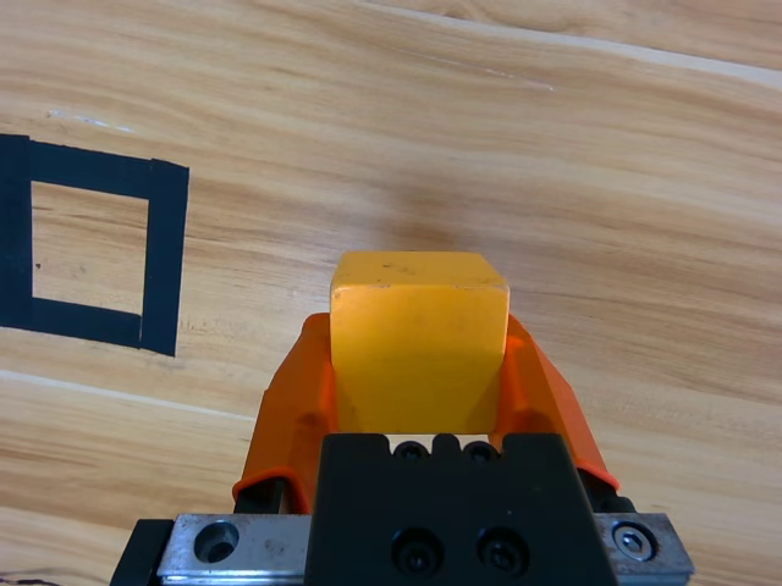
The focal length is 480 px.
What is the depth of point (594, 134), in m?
0.225
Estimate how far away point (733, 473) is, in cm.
26.4
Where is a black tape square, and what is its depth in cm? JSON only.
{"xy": [159, 182], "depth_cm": 24.1}
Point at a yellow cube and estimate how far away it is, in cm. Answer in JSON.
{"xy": [419, 318], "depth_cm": 11.5}
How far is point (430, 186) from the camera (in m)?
0.235
